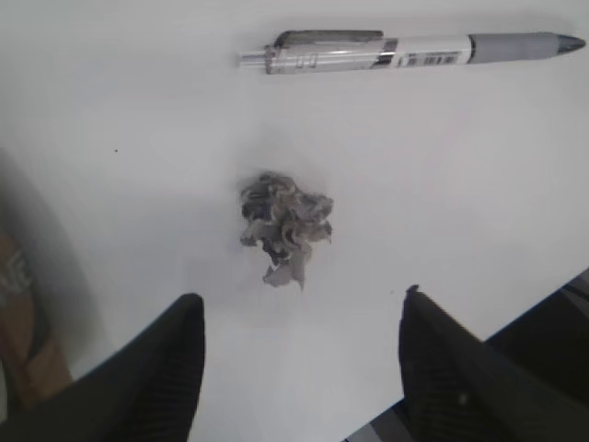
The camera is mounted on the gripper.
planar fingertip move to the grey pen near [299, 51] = Left by 0 cm / up by 7 cm
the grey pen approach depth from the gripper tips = 8 cm
